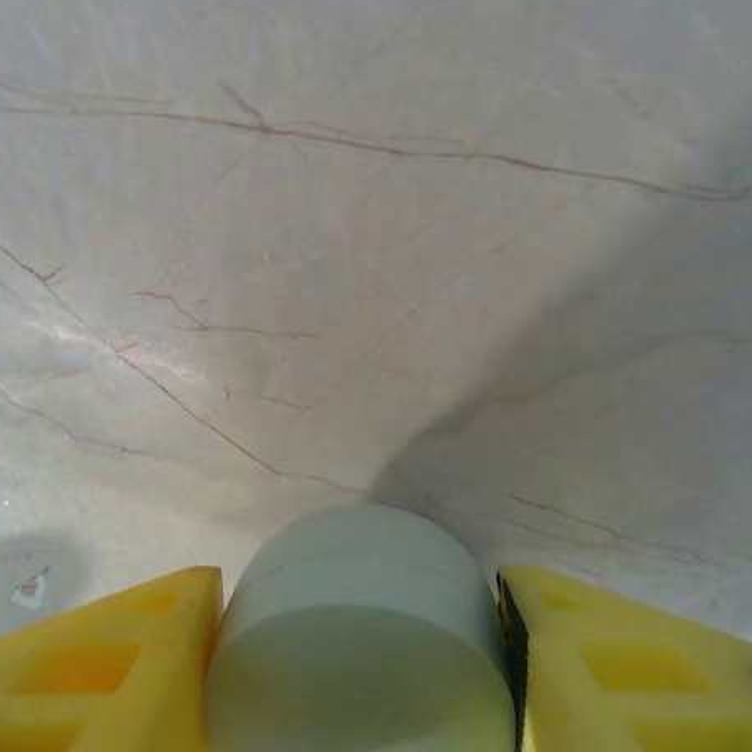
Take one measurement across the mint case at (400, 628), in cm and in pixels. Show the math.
Real size ≈ 3.3 cm
Endpoints: (222, 628), (498, 628)
Size in pixels = 498 - 222 = 276 px
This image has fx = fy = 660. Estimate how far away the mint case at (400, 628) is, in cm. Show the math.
Distance = focal length · real size / size in pixels = 660 · 3.3 / 276 = 7.9 cm
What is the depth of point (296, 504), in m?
0.104
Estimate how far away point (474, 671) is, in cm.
7.3
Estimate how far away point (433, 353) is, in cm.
9.3
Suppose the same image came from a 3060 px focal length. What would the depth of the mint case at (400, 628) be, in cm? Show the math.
Distance = focal length · real size / size in pixels = 3060 · 3.3 / 276 = 36.6 cm
